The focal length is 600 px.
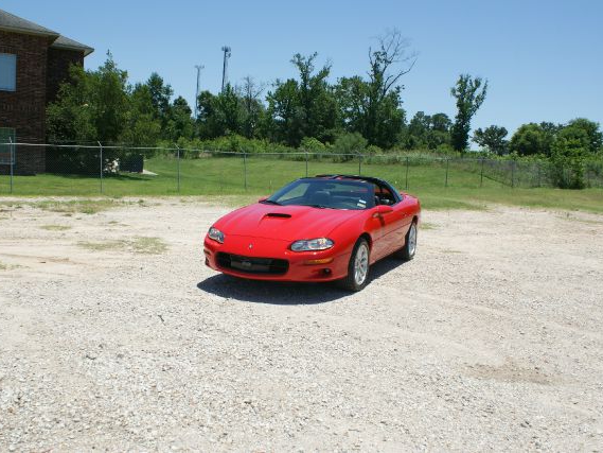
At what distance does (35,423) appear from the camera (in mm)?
3387

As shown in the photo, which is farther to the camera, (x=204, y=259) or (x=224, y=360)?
(x=204, y=259)

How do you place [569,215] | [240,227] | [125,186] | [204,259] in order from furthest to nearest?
[125,186] → [569,215] → [204,259] → [240,227]

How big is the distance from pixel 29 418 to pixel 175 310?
98.5 inches

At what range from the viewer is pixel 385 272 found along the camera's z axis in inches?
338

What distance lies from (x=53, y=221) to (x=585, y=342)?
1069 cm

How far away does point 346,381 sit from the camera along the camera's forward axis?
428 centimetres

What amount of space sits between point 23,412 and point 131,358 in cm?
106

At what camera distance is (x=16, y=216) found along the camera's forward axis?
13129 mm

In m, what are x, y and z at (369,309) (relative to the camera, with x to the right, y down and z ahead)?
(0.72, 0.88, 6.39)

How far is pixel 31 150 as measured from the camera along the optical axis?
92.0ft

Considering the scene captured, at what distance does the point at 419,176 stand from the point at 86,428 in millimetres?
35035

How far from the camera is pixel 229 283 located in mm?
7209

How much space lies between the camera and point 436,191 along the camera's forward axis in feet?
94.6

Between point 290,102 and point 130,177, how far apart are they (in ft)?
167

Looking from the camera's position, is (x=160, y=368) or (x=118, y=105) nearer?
(x=160, y=368)

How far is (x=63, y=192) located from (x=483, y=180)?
2484 centimetres

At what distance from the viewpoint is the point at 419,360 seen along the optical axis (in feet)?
15.9

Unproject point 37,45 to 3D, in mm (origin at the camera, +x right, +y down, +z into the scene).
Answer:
(-12406, -8520, 27857)

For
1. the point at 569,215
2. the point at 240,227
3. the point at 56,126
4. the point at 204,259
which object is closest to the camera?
the point at 240,227

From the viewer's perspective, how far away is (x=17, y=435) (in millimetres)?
3242

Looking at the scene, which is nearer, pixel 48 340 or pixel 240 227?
pixel 48 340

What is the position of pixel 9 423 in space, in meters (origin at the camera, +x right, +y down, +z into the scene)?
(-1.66, 1.12, 3.37)
